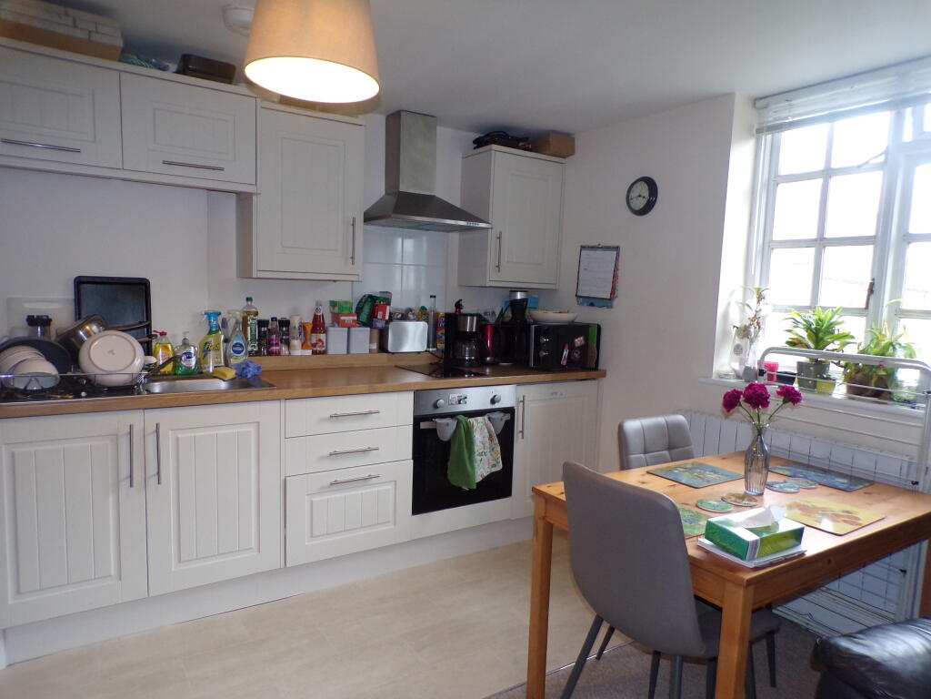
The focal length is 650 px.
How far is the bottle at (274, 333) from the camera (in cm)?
322.1
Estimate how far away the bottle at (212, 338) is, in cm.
291.6
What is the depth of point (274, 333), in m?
3.190
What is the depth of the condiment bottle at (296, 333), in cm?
329.4
